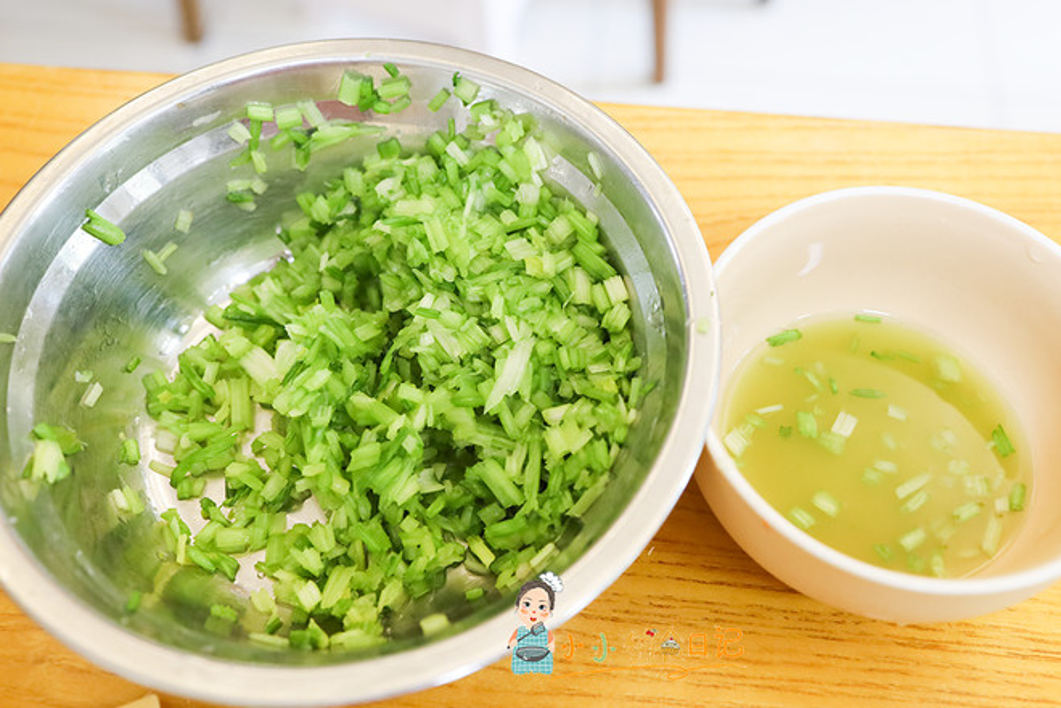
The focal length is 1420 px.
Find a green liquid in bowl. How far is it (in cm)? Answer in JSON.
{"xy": [880, 444], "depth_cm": 44.1}
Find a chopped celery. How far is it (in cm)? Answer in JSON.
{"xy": [401, 377], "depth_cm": 44.3}
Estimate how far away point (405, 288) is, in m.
0.451
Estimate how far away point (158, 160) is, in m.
0.451
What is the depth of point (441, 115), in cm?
45.8
